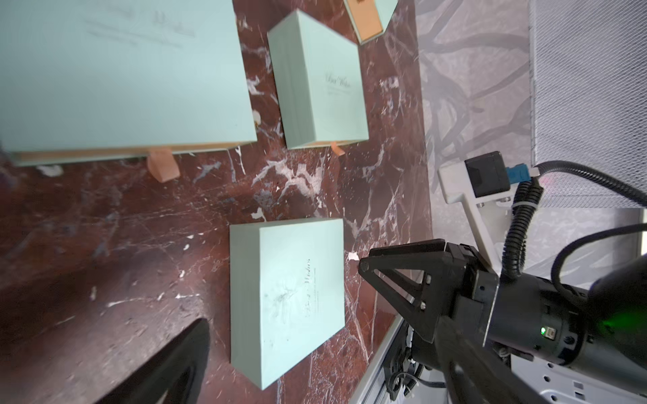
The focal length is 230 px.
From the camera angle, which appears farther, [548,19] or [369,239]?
[548,19]

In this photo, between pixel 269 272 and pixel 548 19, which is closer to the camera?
pixel 269 272

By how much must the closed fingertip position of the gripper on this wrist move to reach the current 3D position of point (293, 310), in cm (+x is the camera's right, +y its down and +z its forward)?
(-2.0, 2.0, 6.1)

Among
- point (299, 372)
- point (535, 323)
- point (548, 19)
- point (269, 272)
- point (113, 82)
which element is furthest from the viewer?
point (548, 19)

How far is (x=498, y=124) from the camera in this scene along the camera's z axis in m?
0.530

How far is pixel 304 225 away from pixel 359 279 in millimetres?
169

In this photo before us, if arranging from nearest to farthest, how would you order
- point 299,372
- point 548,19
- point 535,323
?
point 535,323 → point 299,372 → point 548,19

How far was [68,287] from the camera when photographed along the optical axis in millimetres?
100

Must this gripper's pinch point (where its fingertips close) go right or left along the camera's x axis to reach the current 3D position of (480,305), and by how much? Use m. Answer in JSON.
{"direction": "right", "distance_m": 0.114}

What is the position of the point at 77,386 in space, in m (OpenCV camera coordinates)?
(-0.110, 0.078, 0.102)

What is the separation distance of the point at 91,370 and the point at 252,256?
0.277 feet

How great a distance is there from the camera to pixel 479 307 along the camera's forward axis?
164mm

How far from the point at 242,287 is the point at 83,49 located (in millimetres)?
128

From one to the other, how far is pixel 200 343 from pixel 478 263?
7.63 inches

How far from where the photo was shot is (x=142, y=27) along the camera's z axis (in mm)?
93

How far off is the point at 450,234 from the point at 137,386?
0.715 m

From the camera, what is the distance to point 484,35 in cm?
51.2

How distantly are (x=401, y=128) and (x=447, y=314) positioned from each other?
347mm

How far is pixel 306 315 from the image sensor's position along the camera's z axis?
0.551 feet

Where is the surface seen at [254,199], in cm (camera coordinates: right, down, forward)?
(-5.2, -0.1, 17.7)

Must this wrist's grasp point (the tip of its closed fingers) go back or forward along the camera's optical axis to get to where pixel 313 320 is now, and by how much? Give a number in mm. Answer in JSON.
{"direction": "forward", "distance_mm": 79}

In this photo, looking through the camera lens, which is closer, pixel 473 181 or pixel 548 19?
pixel 473 181

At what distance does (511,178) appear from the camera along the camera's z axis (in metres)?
0.178

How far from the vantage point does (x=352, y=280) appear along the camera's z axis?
288 millimetres

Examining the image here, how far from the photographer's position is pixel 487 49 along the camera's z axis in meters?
0.513

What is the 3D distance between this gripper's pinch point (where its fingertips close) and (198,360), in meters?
0.049

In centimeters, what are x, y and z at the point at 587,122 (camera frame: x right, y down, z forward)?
(52.8, -14.7, 44.9)
